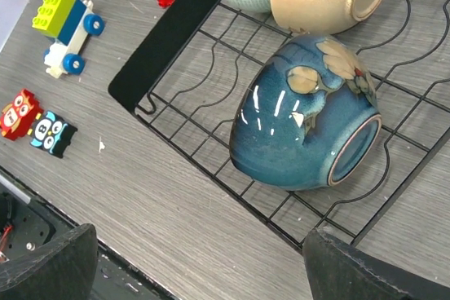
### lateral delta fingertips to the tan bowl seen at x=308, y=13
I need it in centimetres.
right: 8.8 cm

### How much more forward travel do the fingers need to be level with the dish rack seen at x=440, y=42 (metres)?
0.209 m

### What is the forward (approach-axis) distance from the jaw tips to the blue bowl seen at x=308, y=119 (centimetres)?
9.5 cm

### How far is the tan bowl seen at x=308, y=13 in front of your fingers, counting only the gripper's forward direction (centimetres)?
22.0 cm

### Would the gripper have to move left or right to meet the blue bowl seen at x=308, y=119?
right

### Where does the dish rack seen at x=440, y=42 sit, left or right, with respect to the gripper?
right

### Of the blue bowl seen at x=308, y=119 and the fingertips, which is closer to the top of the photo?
the blue bowl seen at x=308, y=119

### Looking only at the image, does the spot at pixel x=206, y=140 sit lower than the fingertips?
no

